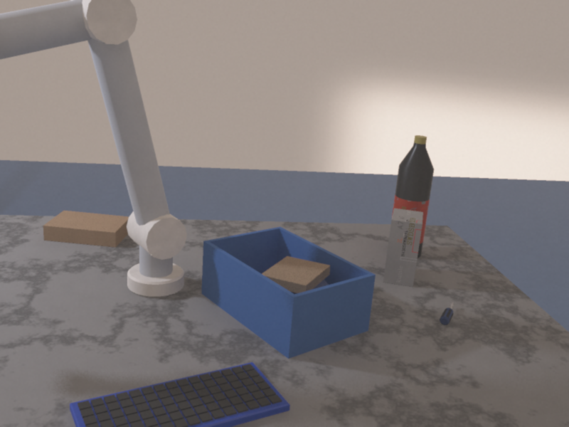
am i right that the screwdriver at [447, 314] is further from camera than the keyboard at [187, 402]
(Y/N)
Y
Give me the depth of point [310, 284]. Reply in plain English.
The camera is separated from point [310, 284] by 117cm.
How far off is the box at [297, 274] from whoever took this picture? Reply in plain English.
From the viewpoint of this photo, the box at [297, 274] is 120cm away.
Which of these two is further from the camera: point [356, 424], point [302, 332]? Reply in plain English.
Between point [356, 424] and point [302, 332], the more distant from the lens is point [302, 332].
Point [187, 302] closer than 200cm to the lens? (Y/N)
Y
